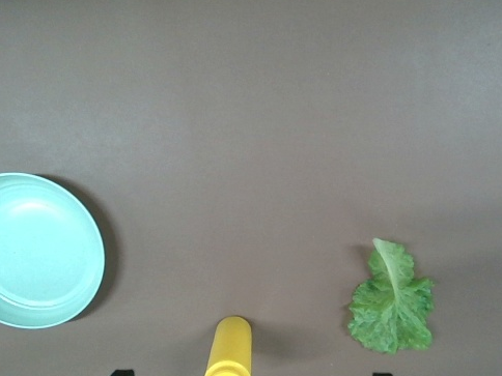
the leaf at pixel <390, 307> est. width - 107 millimetres
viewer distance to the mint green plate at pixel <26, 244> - 510 millimetres
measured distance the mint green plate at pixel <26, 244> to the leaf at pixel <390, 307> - 473 millimetres
